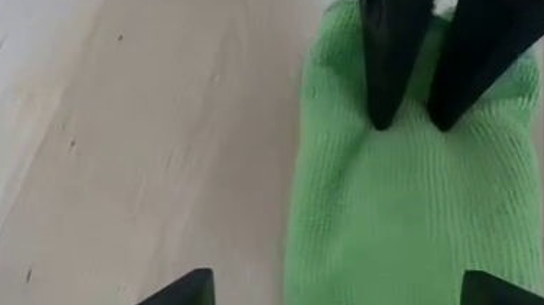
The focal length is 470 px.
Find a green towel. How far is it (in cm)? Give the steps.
Position in the image: (417, 205)
Opposite edges: (289, 238), (540, 244)
Span in pixels = √((540 − 289)² + (244 − 238)²) = 251 px
True span ≈ 9.3 cm
Depth = focal length × true span / span in pixels = 470 × 9.3 / 251 = 17.4 cm
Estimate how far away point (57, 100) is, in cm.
16.1
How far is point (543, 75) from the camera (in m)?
0.208
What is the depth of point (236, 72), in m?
0.178
